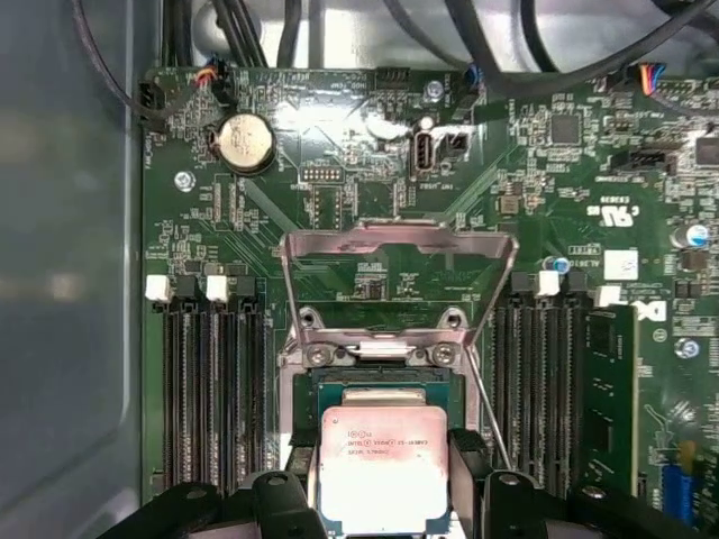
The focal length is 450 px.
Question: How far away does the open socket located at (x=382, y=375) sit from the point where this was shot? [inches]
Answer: 6.4 in

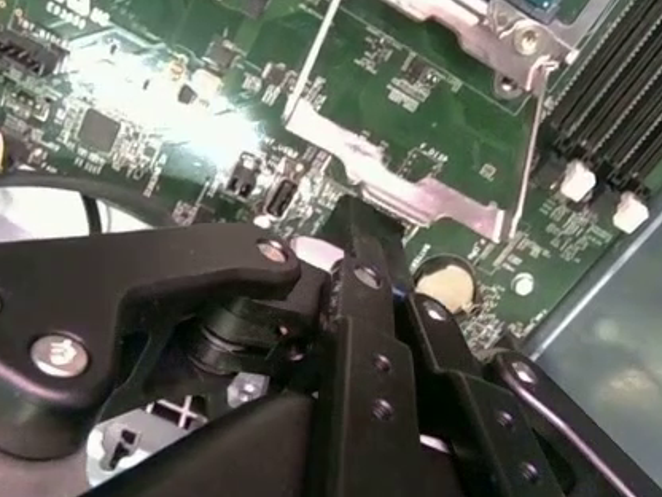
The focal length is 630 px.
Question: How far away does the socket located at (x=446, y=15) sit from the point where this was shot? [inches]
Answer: 6.9 in

